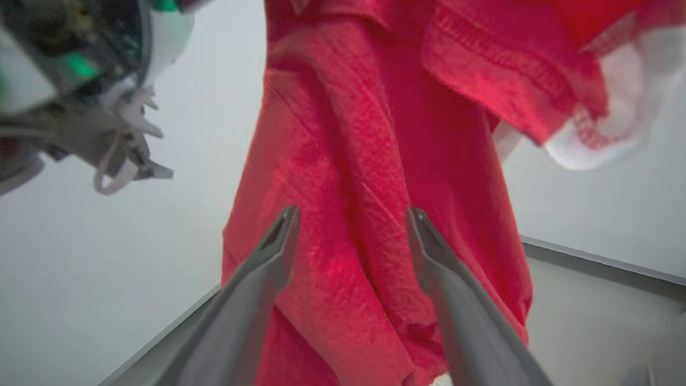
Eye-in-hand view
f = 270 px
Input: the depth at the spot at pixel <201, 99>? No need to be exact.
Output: About 50 cm.
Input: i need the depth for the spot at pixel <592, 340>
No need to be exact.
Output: About 50 cm.
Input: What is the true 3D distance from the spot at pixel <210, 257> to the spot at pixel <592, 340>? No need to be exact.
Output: About 81 cm.
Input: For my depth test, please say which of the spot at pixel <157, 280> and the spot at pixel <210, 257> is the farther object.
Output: The spot at pixel <210, 257>.
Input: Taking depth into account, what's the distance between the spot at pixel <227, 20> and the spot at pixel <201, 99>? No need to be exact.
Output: About 17 cm.
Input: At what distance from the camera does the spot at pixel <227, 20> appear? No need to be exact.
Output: About 51 cm.
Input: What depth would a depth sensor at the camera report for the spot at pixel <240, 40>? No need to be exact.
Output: About 54 cm.
